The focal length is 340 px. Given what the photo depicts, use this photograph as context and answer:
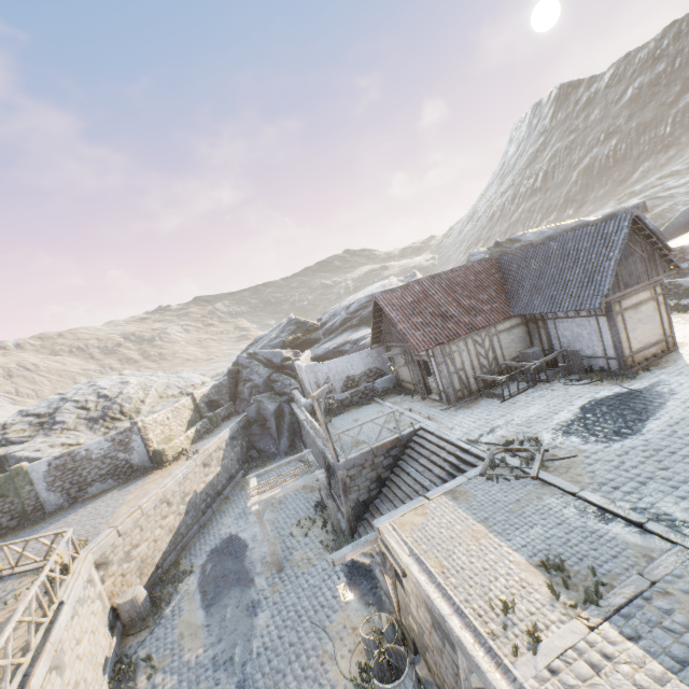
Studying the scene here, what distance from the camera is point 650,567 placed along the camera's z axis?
19.6 ft

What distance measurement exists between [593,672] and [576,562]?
199cm

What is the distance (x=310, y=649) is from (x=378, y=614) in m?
2.48

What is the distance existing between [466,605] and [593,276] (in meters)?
12.6

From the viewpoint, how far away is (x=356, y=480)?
1424cm

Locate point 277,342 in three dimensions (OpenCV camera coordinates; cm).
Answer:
(-677, -16, 3469)

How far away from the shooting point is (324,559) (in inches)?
538

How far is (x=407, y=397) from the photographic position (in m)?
19.2

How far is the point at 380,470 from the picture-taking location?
14.5 metres

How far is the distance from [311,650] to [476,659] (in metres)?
6.89

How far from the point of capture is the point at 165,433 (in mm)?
23469

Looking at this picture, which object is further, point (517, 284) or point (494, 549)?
point (517, 284)

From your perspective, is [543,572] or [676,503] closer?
[543,572]

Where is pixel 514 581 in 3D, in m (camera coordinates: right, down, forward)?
(3.24, 4.54, 6.58)

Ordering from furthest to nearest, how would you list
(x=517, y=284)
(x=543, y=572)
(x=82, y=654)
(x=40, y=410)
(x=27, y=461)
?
1. (x=40, y=410)
2. (x=27, y=461)
3. (x=517, y=284)
4. (x=82, y=654)
5. (x=543, y=572)

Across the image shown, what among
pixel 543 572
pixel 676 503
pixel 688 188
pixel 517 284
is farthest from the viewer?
pixel 688 188

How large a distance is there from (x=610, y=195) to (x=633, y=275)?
80496 mm

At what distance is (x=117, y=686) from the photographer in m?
11.0

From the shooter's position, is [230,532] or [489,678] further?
[230,532]

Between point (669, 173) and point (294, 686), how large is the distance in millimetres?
82500

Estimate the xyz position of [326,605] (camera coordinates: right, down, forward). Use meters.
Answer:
(-0.59, 8.70, 11.48)

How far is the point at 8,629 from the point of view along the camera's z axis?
8.20 m

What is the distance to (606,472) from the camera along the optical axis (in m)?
8.60
